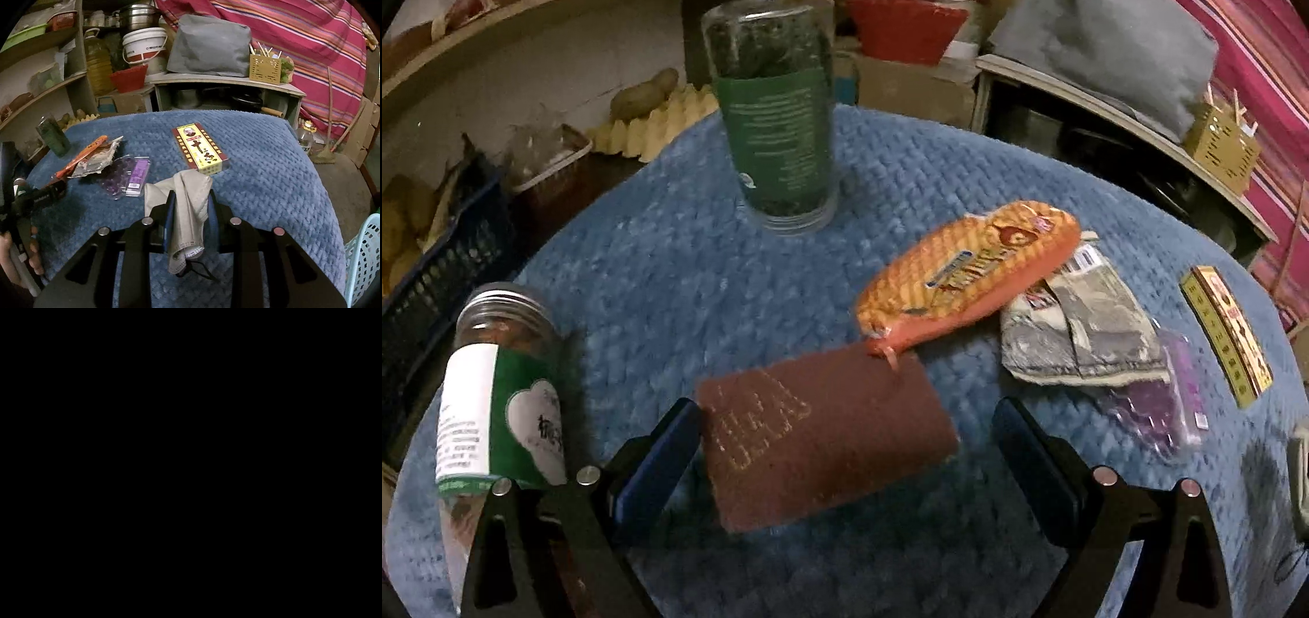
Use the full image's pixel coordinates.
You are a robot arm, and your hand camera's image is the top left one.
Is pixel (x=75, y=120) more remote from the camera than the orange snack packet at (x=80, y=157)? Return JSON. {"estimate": true}
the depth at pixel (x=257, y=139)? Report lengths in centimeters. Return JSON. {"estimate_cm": 26.5}
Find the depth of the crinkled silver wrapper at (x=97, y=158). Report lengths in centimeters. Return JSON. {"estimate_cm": 22.7}
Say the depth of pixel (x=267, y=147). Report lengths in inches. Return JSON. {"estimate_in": 9.7}
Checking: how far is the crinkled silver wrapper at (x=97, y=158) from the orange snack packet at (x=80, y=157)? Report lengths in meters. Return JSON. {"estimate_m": 0.047}
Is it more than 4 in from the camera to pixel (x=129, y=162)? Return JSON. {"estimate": true}
